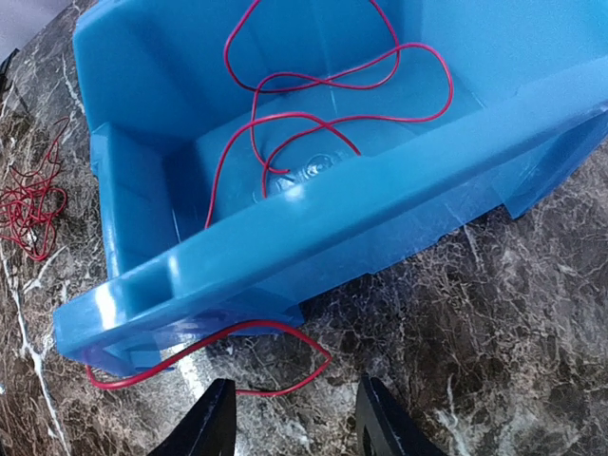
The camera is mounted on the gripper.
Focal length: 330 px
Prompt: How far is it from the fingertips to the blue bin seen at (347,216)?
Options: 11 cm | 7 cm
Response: 7 cm

